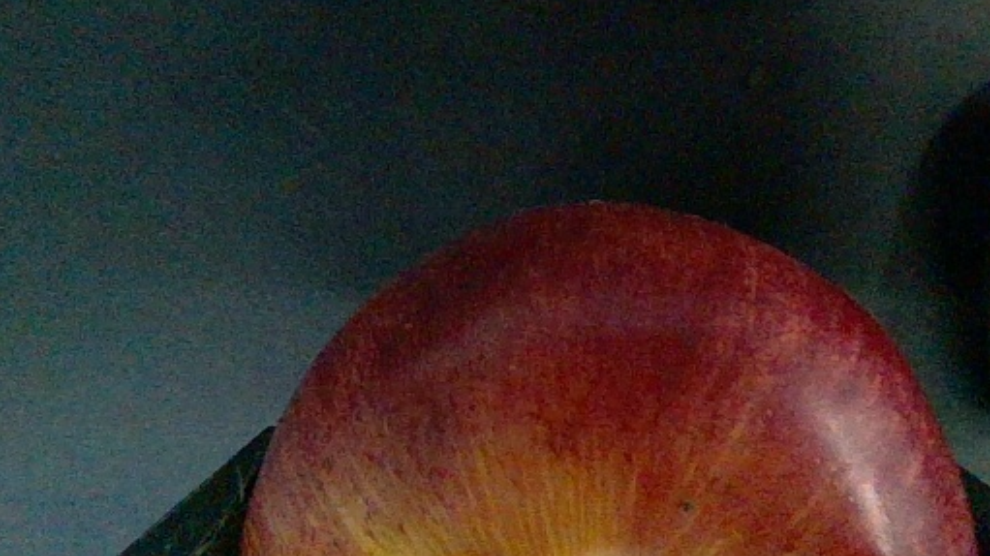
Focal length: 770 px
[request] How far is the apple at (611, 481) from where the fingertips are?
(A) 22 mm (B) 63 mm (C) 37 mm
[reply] C
